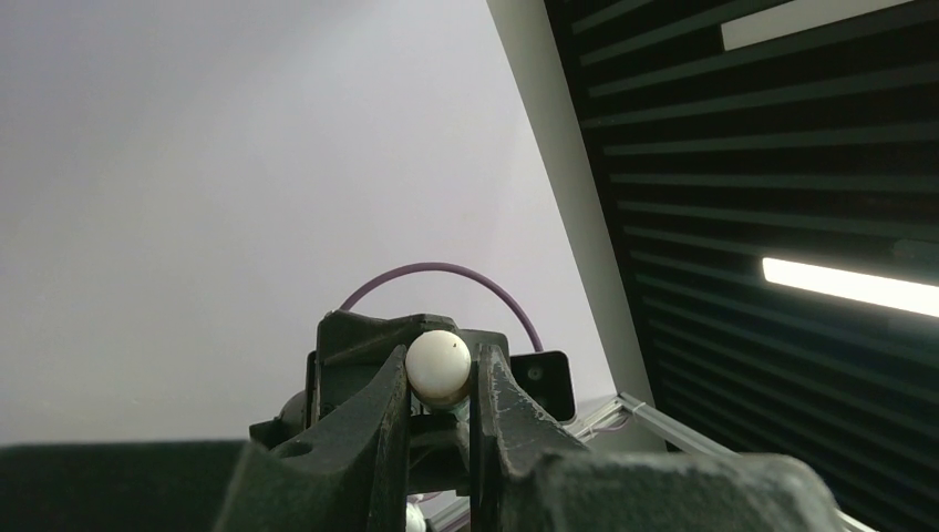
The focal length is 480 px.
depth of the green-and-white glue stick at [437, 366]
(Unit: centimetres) Maybe 12 centimetres.
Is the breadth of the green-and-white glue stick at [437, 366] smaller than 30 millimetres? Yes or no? yes
